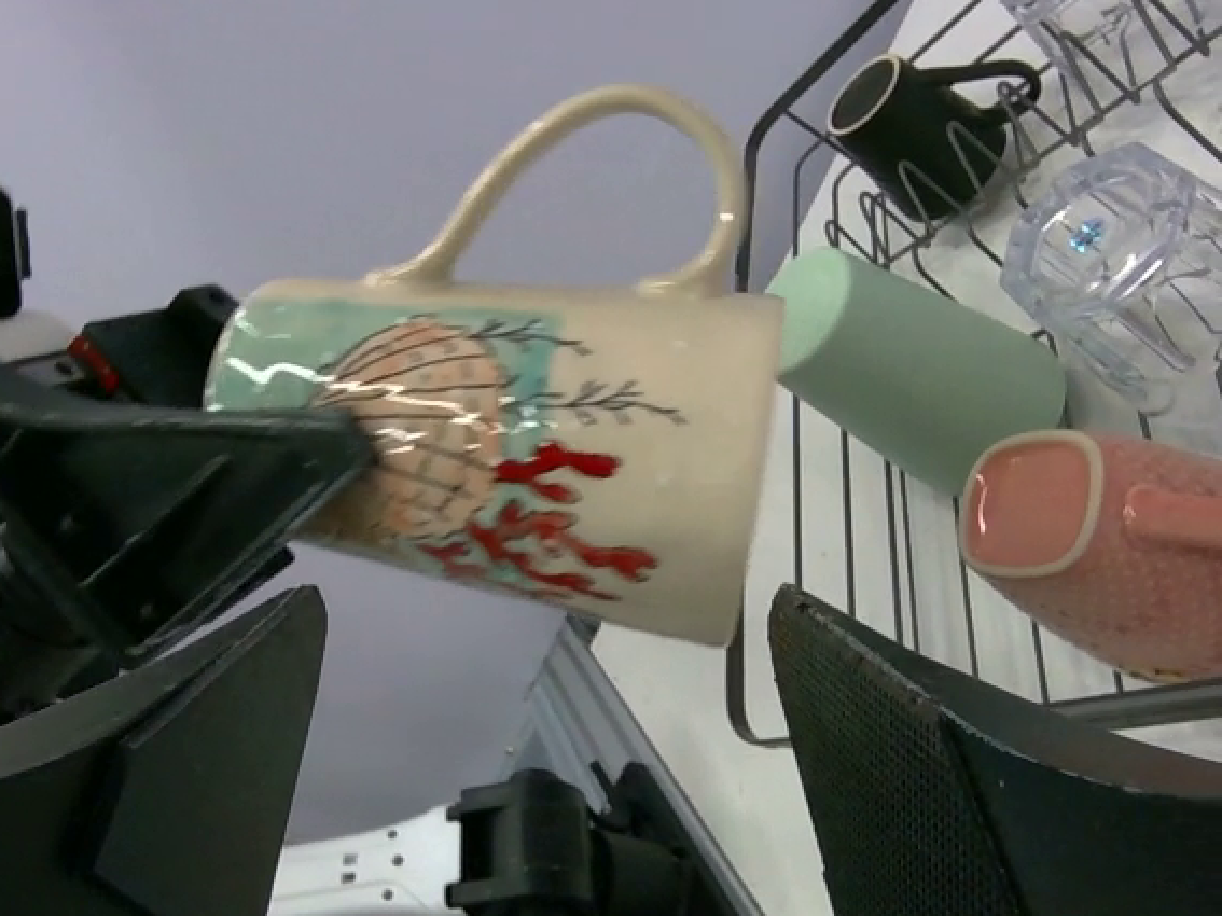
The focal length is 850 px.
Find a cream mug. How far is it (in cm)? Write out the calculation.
Pixel: (567, 434)
Edges: (452, 577), (571, 101)
Size in pixels = sqrt((571 - 452)**2 + (577 - 101)**2) = 491 px
Actual size ~ 11.6 cm
Distance = focal length * actual size / size in pixels = 850 * 11.6 / 491 = 20.1 cm
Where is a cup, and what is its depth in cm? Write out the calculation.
Pixel: (927, 145)
Edges: (884, 56), (997, 169)
Size in pixels = sqrt((997 - 884)**2 + (169 - 56)**2) = 160 px
Actual size ~ 8.8 cm
Distance = focal length * actual size / size in pixels = 850 * 8.8 / 160 = 46.8 cm
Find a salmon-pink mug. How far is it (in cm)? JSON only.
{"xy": [1095, 531], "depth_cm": 24.4}
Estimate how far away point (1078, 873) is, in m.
0.06
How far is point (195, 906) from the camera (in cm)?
9.9
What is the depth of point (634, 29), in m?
0.62
